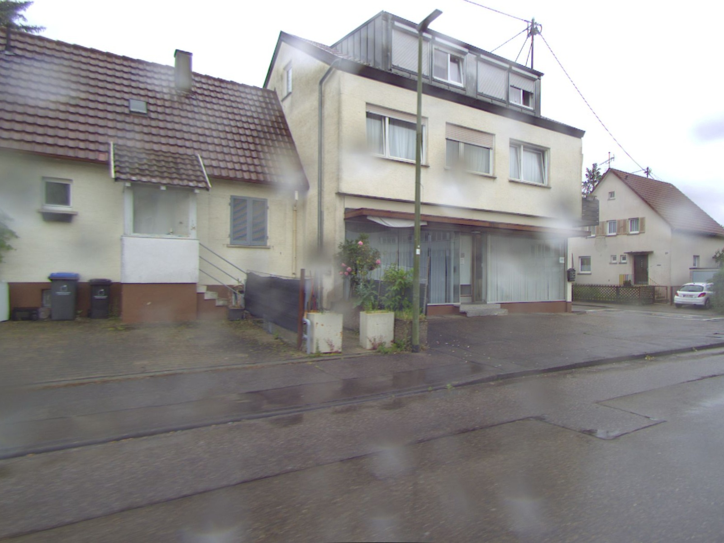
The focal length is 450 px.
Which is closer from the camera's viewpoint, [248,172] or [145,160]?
[145,160]

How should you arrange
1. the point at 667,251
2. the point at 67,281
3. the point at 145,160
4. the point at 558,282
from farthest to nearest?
the point at 667,251 → the point at 558,282 → the point at 145,160 → the point at 67,281

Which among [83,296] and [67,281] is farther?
[83,296]

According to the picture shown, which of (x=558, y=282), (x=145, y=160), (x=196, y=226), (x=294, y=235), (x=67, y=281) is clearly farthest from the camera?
(x=558, y=282)

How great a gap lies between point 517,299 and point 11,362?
13941mm

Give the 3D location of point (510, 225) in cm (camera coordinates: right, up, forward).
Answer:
(480, 143, 1418)

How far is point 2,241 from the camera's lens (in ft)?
34.0

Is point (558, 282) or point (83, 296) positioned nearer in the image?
point (83, 296)

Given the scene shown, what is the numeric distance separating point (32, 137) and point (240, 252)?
5259 mm

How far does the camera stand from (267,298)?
1004cm

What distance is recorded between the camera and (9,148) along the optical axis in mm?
10413

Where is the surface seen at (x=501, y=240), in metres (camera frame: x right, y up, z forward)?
(4.98, 1.04, 15.66)

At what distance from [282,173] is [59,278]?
6.13 m

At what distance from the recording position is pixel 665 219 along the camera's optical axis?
30360 mm

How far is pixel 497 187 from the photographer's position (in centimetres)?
1469

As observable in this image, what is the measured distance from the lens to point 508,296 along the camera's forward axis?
1584 cm

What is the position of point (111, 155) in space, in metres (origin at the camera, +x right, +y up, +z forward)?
(-5.85, 2.59, 10.72)

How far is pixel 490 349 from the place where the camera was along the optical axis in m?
8.60

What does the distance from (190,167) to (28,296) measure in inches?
181

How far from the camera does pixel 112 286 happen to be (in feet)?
37.4

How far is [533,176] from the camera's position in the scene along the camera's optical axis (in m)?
16.1

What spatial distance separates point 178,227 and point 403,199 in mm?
6262

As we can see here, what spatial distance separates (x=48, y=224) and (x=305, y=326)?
713 cm
